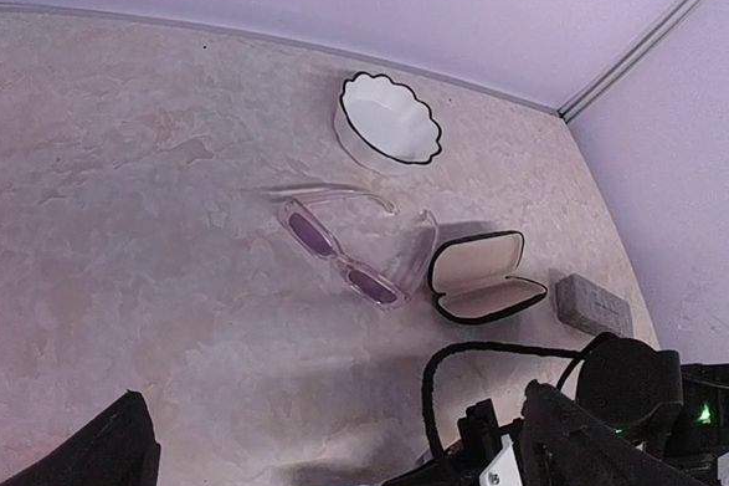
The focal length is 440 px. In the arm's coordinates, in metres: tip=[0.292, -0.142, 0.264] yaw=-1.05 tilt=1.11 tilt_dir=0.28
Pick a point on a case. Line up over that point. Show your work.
Case: at (476, 287)
Spot straight below the gripper: (190, 444)
Error right in the image ≈ 0.301 m
Error up in the image ≈ 0.179 m
Image right, in the arm's axes = (cos(yaw), sin(yaw)) = (cos(-1.05), sin(-1.05)) = (0.498, -0.867)
Image up, in the arm's axes = (-sin(yaw), cos(yaw)) = (0.867, 0.498)
Move = error right * image right + error up * image up = 0.301 * (0.498, -0.867) + 0.179 * (0.867, 0.498) = (0.305, -0.172) m
Target = tip + move = (0.292, -0.142) + (0.305, -0.172) = (0.597, -0.314) m
Distance to move = sqrt(0.305^2 + (-0.172)^2) = 0.350 m
Already lined up (within 0.02 m)? 0.350 >= 0.02, so no
